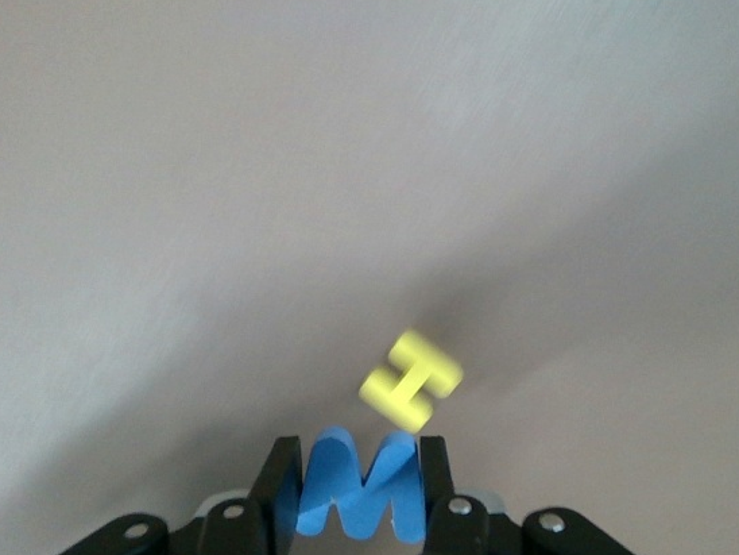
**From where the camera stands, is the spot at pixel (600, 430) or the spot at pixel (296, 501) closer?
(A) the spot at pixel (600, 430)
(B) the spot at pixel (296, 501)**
B

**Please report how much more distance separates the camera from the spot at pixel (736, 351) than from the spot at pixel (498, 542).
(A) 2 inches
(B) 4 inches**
B

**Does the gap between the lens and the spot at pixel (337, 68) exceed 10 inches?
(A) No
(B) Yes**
A

